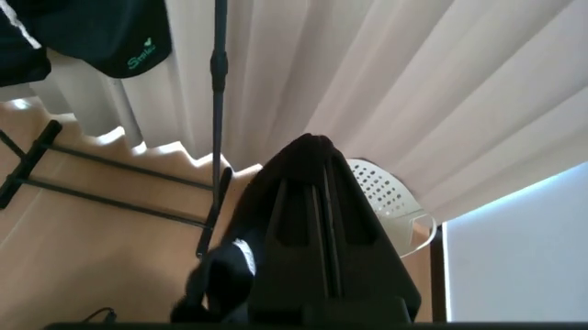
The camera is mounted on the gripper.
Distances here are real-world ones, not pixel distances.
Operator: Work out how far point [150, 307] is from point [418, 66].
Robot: 115.6 cm
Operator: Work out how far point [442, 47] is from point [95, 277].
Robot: 130.2 cm
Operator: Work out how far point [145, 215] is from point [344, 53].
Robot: 98.4 cm
